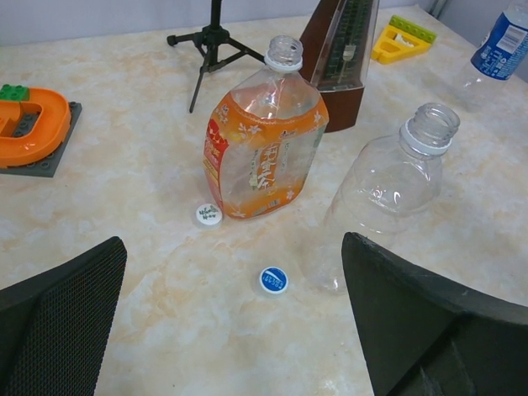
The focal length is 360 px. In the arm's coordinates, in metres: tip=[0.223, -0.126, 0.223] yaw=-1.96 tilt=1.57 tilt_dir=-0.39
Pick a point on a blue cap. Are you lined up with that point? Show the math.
Blue cap: at (271, 278)
Where the gripper would land if it went straight down: (210, 375)
Offset right in the image ~ 0.057 m
Offset up in the image ~ 0.086 m
Image right, in the arm's axes = (cos(yaw), sin(yaw)) = (cos(-1.96), sin(-1.96)) = (-0.379, -0.925)
Image up, in the arm's axes = (-sin(yaw), cos(yaw)) = (0.925, -0.379)
Move = offset right * image right + offset up * image up = 0.057 * (-0.379, -0.925) + 0.086 * (0.925, -0.379) = (0.058, -0.085) m
New position = tip + move = (0.223, -0.126) + (0.058, -0.085) = (0.281, -0.211) m
Length of the move = sqrt(0.058**2 + (-0.085)**2) = 0.103 m
Lined up (within 0.02 m)? 0.103 >= 0.02, so no
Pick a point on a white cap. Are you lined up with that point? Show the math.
White cap: at (209, 215)
Where the gripper would land if it went straight down: (210, 375)
Offset right in the image ~ -0.008 m
Offset up in the image ~ 0.159 m
Image right, in the arm's axes = (cos(yaw), sin(yaw)) = (cos(-1.96), sin(-1.96)) = (-0.379, -0.925)
Image up, in the arm's axes = (-sin(yaw), cos(yaw)) = (0.925, -0.379)
Move = offset right * image right + offset up * image up = -0.008 * (-0.379, -0.925) + 0.159 * (0.925, -0.379) = (0.150, -0.053) m
New position = tip + move = (0.223, -0.126) + (0.150, -0.053) = (0.373, -0.179) m
Length of the move = sqrt(0.150**2 + (-0.053)**2) = 0.159 m
Lined up (within 0.02 m)? 0.159 >= 0.02, so no
